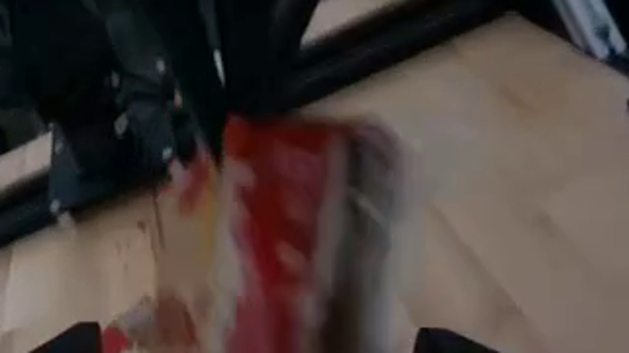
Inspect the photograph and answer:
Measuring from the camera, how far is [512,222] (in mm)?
387

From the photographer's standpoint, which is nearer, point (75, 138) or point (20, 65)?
point (20, 65)

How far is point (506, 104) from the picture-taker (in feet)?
1.568

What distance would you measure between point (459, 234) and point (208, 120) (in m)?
0.264

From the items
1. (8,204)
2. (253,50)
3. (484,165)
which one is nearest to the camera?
(253,50)

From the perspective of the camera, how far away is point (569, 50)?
50.7 centimetres

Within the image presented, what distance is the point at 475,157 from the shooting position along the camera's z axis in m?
0.444

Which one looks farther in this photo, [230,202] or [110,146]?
[110,146]

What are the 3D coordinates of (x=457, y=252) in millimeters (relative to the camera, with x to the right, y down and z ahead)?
(81, 44, 382)

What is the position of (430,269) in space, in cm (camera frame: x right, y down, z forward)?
(6.5, 5.4, 37.8)

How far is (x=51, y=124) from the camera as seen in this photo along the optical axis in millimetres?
516

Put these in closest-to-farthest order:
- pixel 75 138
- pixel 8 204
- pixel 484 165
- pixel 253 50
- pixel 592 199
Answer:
pixel 253 50, pixel 592 199, pixel 484 165, pixel 75 138, pixel 8 204

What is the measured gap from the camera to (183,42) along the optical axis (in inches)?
6.03

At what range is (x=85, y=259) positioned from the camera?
1.602 ft

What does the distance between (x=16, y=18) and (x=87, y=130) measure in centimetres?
11.0

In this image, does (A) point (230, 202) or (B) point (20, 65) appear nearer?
(A) point (230, 202)

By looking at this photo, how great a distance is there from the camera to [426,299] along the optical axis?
36.1 centimetres

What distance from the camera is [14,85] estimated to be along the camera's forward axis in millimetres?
466

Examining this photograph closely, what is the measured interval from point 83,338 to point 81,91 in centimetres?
44.7

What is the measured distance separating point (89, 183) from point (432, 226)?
0.301 metres

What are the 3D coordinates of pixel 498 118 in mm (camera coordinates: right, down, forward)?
(124, -38, 468)

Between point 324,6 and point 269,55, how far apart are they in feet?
1.751

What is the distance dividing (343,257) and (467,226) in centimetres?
28.6
